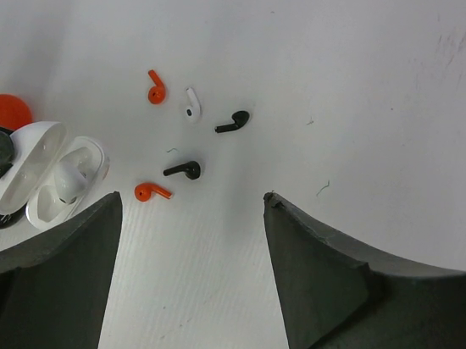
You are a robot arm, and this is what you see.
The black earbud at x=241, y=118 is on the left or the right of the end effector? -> Right
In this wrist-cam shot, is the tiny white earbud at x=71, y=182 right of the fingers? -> No
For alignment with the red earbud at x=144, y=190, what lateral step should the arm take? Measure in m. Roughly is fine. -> Left: 0.04 m
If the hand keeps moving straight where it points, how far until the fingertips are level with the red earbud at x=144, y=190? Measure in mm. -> 80 mm
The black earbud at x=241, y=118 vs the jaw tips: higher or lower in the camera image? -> Higher
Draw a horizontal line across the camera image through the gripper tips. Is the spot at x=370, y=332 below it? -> Yes
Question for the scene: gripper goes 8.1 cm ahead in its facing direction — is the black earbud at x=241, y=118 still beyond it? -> Yes
